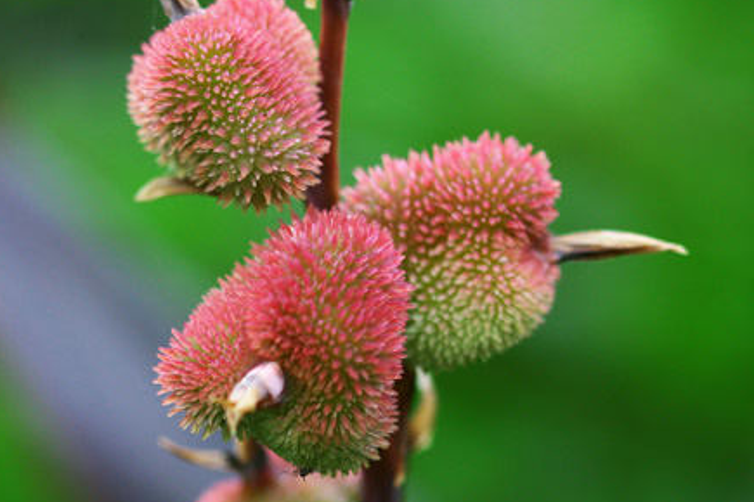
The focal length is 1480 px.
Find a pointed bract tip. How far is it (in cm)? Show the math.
Position in the image: (607, 244)
Edge pixels: (548, 246), (683, 246)
Apparent size = 683 - 548 = 135 px
True size: about 1.5 cm
Distance from the camera = focal length * true size / apparent size = 1480 * 1.5 / 135 = 16.4 cm
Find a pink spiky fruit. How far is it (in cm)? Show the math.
Position in the image: (309, 340)
Edge pixels: (229, 430), (385, 232)
Apparent size = sqrt((385 - 229)^2 + (430 - 232)^2) = 252 px
True size: about 2.5 cm
Distance from the camera = focal length * true size / apparent size = 1480 * 2.5 / 252 = 14.7 cm
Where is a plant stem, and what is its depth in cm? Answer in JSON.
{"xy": [390, 463], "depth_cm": 17.1}
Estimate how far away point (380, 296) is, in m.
0.148
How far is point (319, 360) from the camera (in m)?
0.146
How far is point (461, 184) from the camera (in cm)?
16.2
